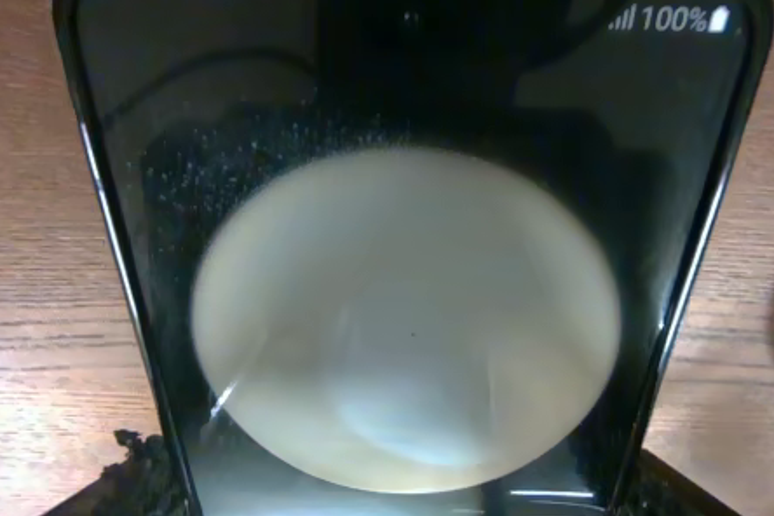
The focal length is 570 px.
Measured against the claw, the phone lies right.
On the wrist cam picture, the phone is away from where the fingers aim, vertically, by 0.065m up.
